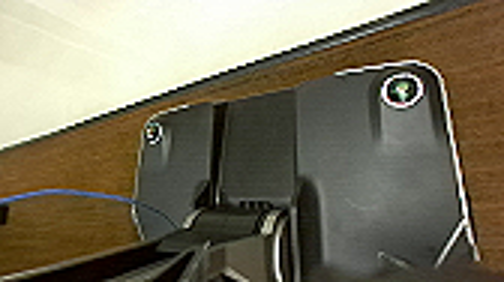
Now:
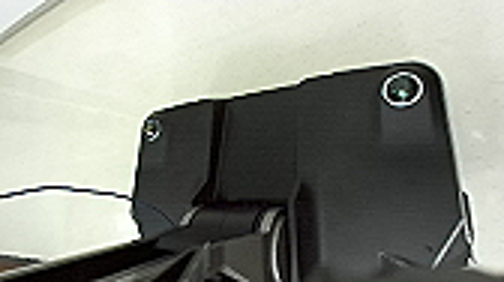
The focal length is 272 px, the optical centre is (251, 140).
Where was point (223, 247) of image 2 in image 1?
[225, 249]
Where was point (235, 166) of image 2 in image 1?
[237, 168]
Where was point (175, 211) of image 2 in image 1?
[178, 214]
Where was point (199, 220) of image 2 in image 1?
[201, 223]
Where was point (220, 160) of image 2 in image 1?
[222, 162]
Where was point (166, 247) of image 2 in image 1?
[169, 250]
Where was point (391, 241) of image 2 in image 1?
[393, 241]
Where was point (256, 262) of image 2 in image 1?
[258, 263]
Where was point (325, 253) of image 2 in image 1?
[327, 254]
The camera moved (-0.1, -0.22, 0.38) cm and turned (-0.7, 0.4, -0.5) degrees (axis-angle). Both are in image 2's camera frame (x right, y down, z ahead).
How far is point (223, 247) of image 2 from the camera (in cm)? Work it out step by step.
Match in image 1: (225, 249)
Lens distortion: small
Without the rotation = (225, 249) rotated by (0.7, -0.4, 0.5) degrees = (222, 245)
Shift in y = 245 − 247 = -2 px, too small to triangulate
Depth ≈ 32.0 cm
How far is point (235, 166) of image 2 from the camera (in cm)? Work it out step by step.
Match in image 1: (237, 168)
Lens distortion: small
Without the rotation = (237, 168) rotated by (0.7, -0.4, 0.5) degrees = (235, 165)
Shift in y = 165 − 166 = -1 px, too small to triangulate
Depth ≈ 57.9 cm
